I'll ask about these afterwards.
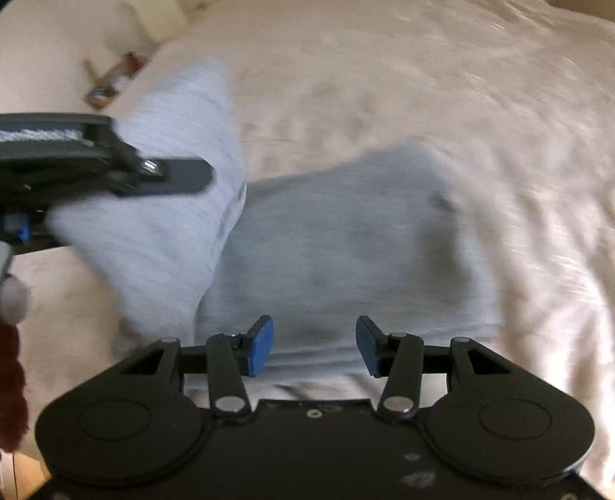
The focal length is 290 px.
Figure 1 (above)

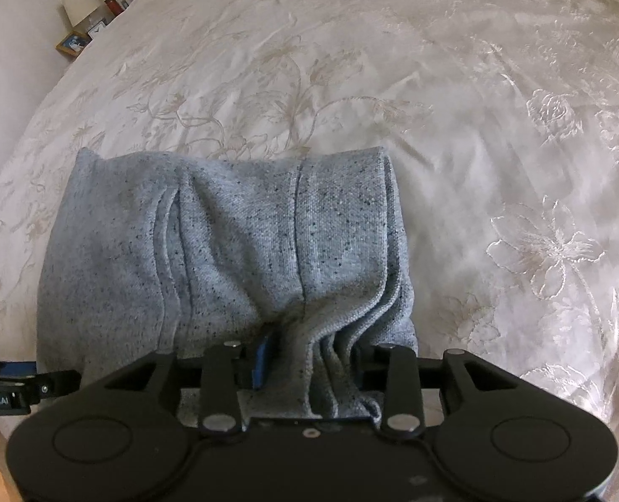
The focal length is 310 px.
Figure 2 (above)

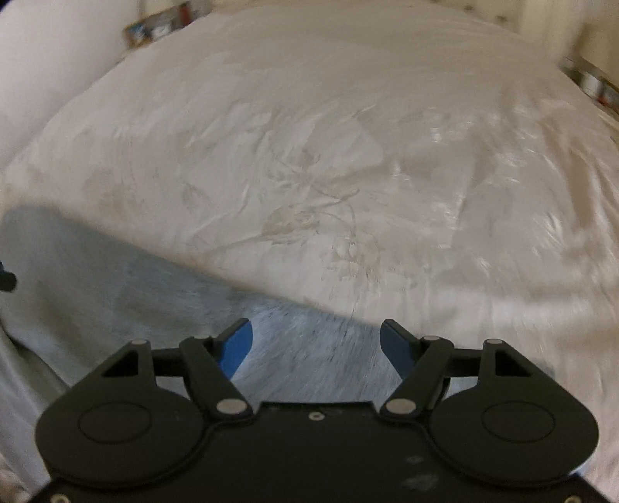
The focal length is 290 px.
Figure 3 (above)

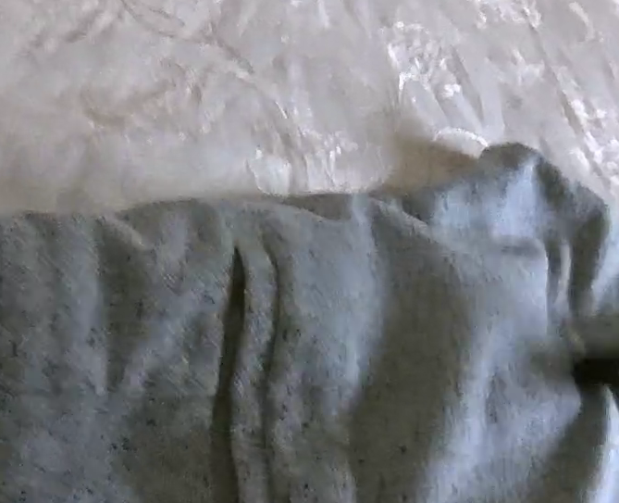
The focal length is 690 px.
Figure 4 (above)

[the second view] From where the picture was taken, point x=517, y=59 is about 0.161 meters away.
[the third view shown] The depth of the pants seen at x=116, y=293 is 0.237 meters.
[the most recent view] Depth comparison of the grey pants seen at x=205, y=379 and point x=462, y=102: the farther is point x=462, y=102.
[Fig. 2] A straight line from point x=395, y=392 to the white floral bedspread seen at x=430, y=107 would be 0.161 meters long.
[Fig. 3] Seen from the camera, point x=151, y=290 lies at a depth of 0.237 meters.
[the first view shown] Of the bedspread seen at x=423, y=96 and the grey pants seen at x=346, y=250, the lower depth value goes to the grey pants.
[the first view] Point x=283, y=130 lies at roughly 0.305 meters from the camera.
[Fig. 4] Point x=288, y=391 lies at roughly 0.186 meters from the camera.
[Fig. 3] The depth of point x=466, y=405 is 0.053 meters.
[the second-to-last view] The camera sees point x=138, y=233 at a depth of 0.278 meters.
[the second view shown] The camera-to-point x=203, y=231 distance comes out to 0.135 meters.
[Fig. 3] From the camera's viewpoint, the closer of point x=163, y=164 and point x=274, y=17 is point x=163, y=164.
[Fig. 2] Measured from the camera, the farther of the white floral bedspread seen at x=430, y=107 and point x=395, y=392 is the white floral bedspread seen at x=430, y=107.
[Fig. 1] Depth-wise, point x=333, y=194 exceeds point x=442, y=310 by 0.065 meters.
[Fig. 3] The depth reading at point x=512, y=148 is 0.327 meters.
